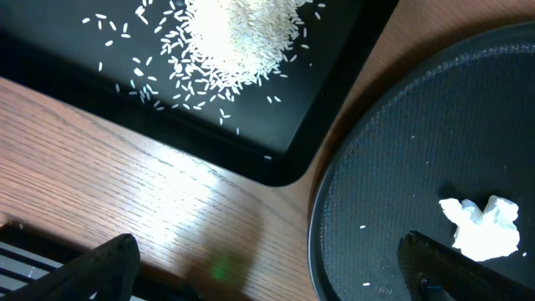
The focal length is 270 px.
[INFO] lateral correction for the shallow black tray near (53, 49): Left by 161 millimeters.
[INFO] the tissue forward separation from fingertips along the gripper's pointing direction: 120 millimeters.
[INFO] camera-to-round tray near (439, 145) distance: 245 millimeters.
[INFO] Vertical direction from the tool axis to the shallow black tray near (53, 49) in wrist view: Up.
[INFO] the shallow black tray near (53, 49) forward offset from the gripper tips along the gripper's pointing direction: 142 millimeters.
